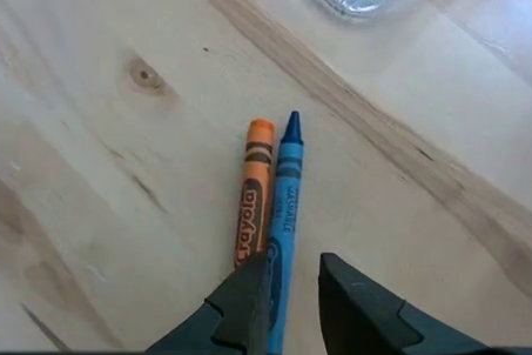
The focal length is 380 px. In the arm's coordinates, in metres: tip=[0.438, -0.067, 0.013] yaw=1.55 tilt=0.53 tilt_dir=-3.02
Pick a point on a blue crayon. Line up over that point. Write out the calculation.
Blue crayon: at (282, 247)
Going straight down, the gripper lands at: (298, 274)
Offset right in the picture ≈ -0.004 m
Offset up in the picture ≈ 0.008 m
Picture right, in the arm's axes = (cos(yaw), sin(yaw)) = (cos(1.55), sin(1.55)) = (0.021, 1.000)
Picture up, in the arm's axes = (-sin(yaw), cos(yaw)) = (-1.000, 0.021)
Move = offset right · picture right + offset up · picture up = -0.004 · (0.021, 1.000) + 0.008 · (-1.000, 0.021) = (-0.008, -0.004) m
Goal = tip + move = (0.438, -0.067) + (-0.008, -0.004) = (0.430, -0.071) m
Distance to move = √((-0.008)² + (-0.004)²) = 0.009 m
Already lined up (within 0.02 m)? 0.009 < 0.02, so yes
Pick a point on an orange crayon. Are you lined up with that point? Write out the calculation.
Orange crayon: at (254, 194)
Going straight down, the gripper lands at: (298, 274)
Offset right in the picture ≈ -0.014 m
Offset up in the picture ≈ 0.025 m
Picture right, in the arm's axes = (cos(yaw), sin(yaw)) = (cos(1.55), sin(1.55)) = (0.021, 1.000)
Picture up, in the arm's axes = (-sin(yaw), cos(yaw)) = (-1.000, 0.021)
Move = offset right · picture right + offset up · picture up = -0.014 · (0.021, 1.000) + 0.025 · (-1.000, 0.021) = (-0.025, -0.013) m
Goal = tip + move = (0.438, -0.067) + (-0.025, -0.013) = (0.413, -0.080) m
Distance to move = √((-0.025)² + (-0.013)²) = 0.028 m
Lined up (within 0.02 m)? 0.028 ≥ 0.02, so no
